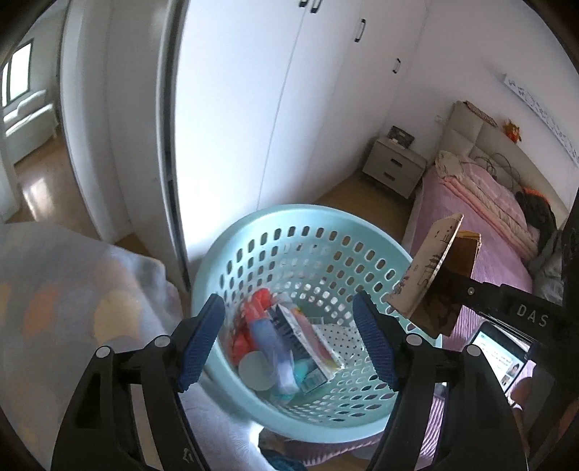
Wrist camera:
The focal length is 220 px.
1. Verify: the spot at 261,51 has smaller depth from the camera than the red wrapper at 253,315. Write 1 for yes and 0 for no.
0
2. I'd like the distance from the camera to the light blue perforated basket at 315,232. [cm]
It's roughly 30.4 centimeters from the lens.
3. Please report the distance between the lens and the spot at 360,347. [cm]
Roughly 30.8 centimeters.
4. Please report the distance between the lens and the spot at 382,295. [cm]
It's 30.1 centimeters away.
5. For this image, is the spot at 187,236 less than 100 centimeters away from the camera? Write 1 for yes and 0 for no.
1
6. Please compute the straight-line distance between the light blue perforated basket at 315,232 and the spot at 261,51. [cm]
Straight line: 43.8 centimeters.
